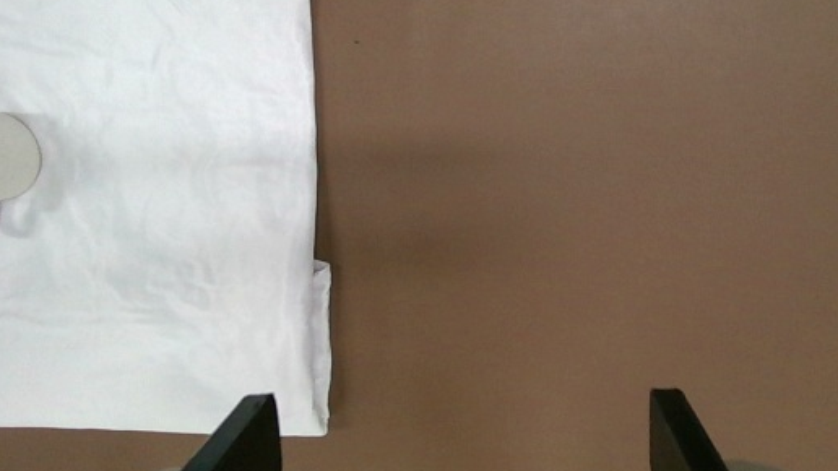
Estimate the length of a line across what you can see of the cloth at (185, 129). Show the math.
True span ~ 27.8 cm
Opposite edges: (31, 129), (315, 129)
Span in pixels = 315 - 31 = 284 px
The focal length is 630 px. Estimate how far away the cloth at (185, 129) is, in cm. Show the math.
Distance from the camera = focal length * true span / span in pixels = 630 * 27.8 / 284 = 61.7 cm
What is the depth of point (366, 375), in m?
0.665
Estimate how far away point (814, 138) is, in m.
0.607
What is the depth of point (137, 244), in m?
0.630
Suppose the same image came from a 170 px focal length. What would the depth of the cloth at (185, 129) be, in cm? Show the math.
Distance from the camera = focal length * true span / span in pixels = 170 * 27.8 / 284 = 16.6 cm
